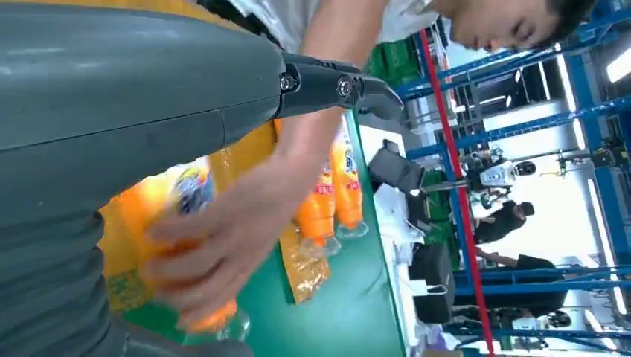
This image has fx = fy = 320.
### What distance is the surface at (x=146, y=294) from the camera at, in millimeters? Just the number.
280

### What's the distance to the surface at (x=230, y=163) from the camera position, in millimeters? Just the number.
403

